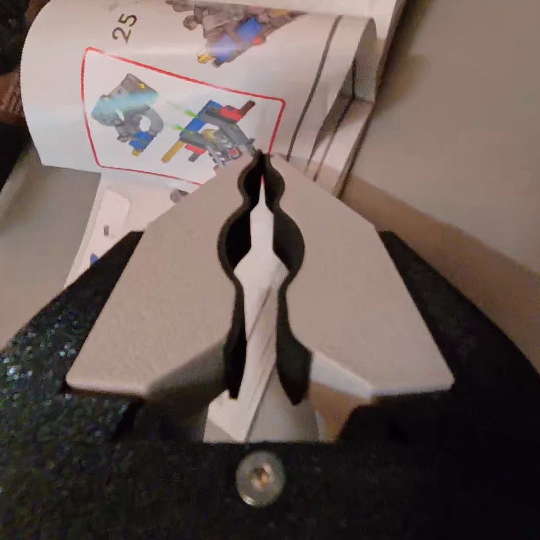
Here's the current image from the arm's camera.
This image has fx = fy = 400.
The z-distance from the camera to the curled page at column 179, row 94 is 13 centimeters.
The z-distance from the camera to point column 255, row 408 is 17 centimeters.
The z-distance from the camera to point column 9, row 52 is 17 centimeters.
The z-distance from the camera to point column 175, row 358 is 7 centimeters.
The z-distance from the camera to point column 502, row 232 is 13 centimeters.
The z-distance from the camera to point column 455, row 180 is 14 centimeters.
